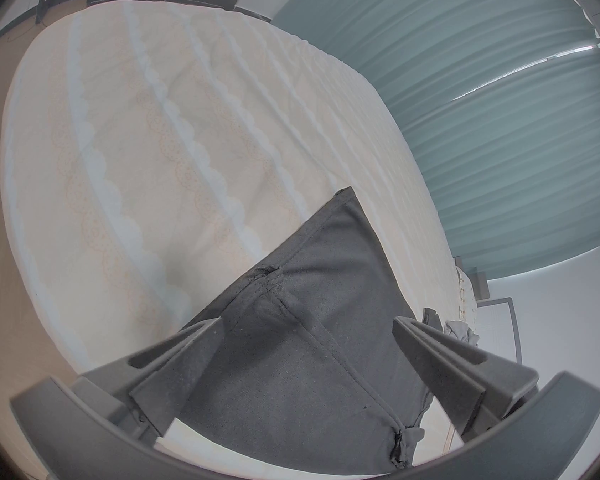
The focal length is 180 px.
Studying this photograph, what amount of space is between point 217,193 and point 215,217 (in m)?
0.021

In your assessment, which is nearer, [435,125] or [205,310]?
[205,310]

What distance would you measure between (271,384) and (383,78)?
1762 millimetres

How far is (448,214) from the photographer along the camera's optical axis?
131.5 cm

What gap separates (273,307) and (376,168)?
399mm

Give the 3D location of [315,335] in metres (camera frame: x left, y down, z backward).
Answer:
(-0.014, 0.091, -0.165)

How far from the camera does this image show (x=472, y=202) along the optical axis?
45.12 inches

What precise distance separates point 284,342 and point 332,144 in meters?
0.302

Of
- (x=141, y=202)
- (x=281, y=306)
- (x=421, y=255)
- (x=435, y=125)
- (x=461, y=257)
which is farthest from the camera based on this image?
(x=461, y=257)

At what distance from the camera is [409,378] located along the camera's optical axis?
286 mm

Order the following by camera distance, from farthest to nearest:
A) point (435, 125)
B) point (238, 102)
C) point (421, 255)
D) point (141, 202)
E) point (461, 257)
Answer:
point (461, 257)
point (435, 125)
point (421, 255)
point (238, 102)
point (141, 202)

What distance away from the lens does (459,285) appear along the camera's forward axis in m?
1.123

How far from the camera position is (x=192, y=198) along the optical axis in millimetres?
129

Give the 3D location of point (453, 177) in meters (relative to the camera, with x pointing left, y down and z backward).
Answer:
(-1.215, -0.487, -1.146)

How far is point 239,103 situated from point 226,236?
16.0 centimetres

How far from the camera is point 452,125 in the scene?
0.960 meters

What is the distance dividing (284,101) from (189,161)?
7.73 inches

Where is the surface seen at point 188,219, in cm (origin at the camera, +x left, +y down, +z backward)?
(8.2, -1.5, -12.4)

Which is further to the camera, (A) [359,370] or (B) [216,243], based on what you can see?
(A) [359,370]

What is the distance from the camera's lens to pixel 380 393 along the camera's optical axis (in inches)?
8.30

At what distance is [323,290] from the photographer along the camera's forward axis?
19.0 centimetres

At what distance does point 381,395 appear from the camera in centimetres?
21.2

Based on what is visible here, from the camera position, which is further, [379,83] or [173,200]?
[379,83]
